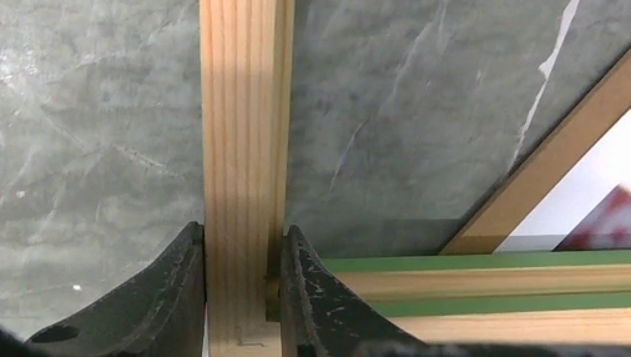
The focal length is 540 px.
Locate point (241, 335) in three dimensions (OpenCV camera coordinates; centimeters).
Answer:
(-2.0, 4.1, 14.0)

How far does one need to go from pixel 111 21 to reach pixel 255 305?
0.259 feet

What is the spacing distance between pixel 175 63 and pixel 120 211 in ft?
0.157

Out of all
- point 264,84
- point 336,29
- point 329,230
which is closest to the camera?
point 264,84

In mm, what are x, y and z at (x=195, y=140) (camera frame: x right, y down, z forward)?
(-33, -10, 145)

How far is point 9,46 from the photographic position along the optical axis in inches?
4.92

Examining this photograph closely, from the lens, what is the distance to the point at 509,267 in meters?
0.165

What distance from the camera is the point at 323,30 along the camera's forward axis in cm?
13.6

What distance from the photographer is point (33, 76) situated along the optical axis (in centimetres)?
12.9

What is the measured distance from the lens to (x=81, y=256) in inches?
6.19

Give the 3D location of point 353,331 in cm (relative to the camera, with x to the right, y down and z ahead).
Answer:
(0.5, 2.2, 8.0)

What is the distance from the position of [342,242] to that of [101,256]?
0.242 ft

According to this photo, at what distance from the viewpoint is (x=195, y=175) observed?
150 mm

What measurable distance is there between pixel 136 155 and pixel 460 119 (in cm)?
9.0

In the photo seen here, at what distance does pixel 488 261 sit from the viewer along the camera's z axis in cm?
16.7

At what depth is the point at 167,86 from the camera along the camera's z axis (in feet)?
0.448

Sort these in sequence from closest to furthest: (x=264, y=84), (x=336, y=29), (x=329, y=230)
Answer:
(x=264, y=84) < (x=336, y=29) < (x=329, y=230)

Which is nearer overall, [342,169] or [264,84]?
[264,84]

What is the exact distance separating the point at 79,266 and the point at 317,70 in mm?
93

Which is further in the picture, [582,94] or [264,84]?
[582,94]

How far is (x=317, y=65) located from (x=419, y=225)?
0.201ft

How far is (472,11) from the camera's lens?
5.49 inches

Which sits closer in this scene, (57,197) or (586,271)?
(57,197)
